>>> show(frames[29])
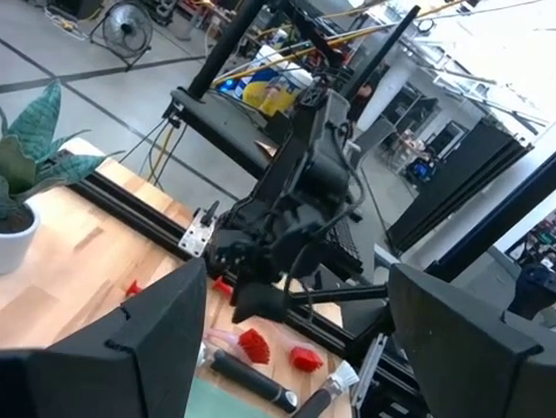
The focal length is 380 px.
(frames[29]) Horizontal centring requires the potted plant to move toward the right.
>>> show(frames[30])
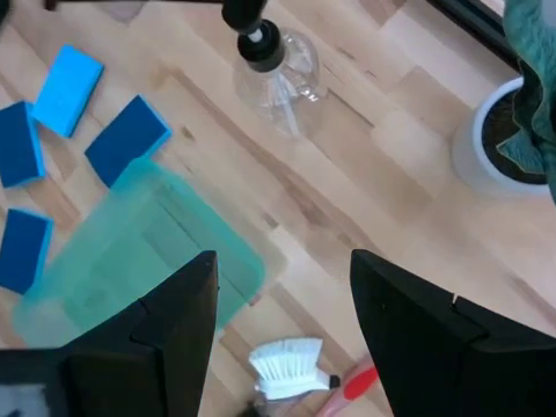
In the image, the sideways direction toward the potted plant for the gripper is right.
